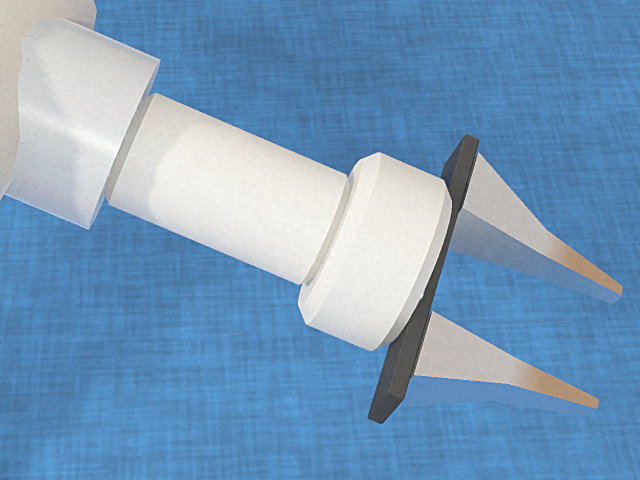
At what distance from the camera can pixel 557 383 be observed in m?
0.545

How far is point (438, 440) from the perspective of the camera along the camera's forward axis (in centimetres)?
91.9

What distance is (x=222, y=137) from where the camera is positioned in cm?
53.4

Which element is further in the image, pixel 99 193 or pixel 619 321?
pixel 619 321

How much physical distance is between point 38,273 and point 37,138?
0.506 meters

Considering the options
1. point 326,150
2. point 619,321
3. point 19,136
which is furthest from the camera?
point 326,150

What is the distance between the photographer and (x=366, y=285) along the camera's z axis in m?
0.524

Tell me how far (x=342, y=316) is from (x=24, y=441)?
426 mm

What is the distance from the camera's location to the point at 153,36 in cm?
119.3

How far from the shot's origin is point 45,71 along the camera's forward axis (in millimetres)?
513

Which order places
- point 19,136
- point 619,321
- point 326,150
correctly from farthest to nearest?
point 326,150 → point 619,321 → point 19,136

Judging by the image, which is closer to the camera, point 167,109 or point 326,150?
point 167,109

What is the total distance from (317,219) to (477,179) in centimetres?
6.9

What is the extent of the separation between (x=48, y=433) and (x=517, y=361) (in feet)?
1.449

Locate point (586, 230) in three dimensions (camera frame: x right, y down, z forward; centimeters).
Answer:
(18.0, -0.6, 105.3)

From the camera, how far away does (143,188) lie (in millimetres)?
529

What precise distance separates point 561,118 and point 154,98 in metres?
0.647

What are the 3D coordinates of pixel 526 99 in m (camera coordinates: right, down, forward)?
(0.153, -0.104, 1.153)

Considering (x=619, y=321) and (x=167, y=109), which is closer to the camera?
(x=167, y=109)

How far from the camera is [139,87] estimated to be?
0.520 meters

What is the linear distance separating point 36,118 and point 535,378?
192 mm

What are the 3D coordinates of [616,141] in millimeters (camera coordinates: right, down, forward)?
(213, -71, 1121)

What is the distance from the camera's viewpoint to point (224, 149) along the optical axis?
53.1 cm
